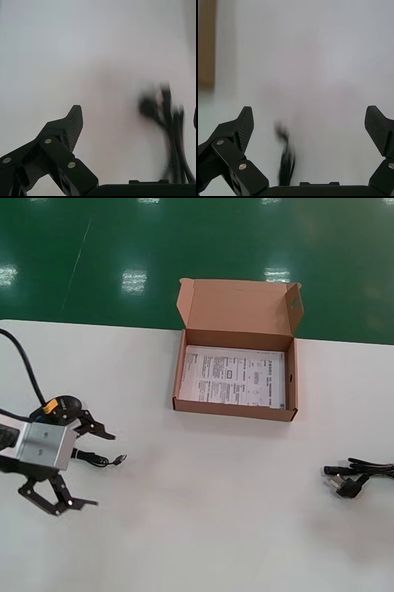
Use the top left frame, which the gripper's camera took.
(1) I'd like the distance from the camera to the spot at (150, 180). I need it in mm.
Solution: Looks like 252 millimetres.
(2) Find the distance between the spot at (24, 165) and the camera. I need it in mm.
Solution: It's 95 millimetres away.
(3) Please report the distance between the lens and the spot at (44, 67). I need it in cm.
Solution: It's 29.8 centimetres away.
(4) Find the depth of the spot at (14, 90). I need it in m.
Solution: It's roughly 0.290 metres from the lens.
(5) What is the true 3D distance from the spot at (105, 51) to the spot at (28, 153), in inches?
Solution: Somewhere around 9.3 inches.
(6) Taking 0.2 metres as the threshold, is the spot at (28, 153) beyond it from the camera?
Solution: no
